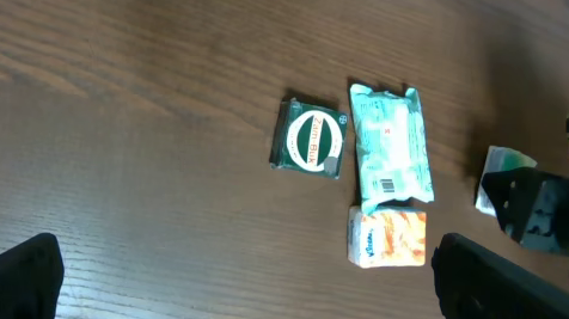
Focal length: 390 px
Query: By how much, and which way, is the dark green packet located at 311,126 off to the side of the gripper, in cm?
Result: right 6.1 cm
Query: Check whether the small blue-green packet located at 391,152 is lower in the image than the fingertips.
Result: no
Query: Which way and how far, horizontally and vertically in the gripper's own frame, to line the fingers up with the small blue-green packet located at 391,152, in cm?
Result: right 14.1 cm; down 12.1 cm
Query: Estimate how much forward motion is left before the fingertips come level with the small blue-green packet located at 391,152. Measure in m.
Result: ~0.251 m
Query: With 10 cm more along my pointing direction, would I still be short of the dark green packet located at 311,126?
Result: yes
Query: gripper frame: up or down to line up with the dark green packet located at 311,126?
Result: down
